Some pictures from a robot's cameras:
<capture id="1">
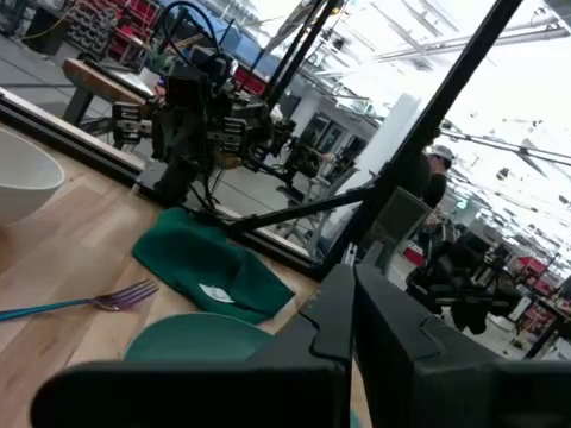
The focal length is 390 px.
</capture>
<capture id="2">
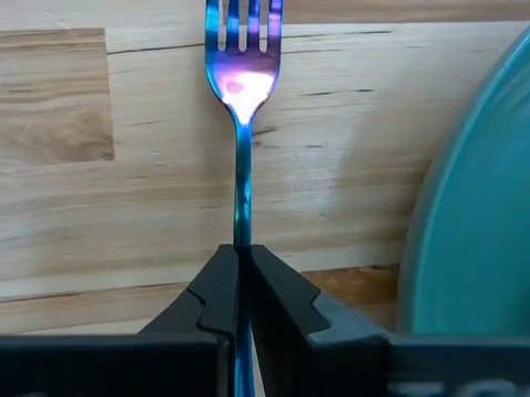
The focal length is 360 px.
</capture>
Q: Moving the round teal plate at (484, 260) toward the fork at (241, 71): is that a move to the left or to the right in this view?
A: left
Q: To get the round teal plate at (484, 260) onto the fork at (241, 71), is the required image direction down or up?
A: up
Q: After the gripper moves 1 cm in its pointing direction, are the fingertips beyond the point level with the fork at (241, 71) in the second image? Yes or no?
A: no
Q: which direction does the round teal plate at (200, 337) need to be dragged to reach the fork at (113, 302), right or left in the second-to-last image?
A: left
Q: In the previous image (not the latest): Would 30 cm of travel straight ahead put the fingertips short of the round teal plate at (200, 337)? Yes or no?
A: no
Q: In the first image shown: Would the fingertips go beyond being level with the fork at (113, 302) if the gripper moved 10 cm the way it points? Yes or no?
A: no
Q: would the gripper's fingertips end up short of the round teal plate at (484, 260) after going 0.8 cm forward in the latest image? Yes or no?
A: yes
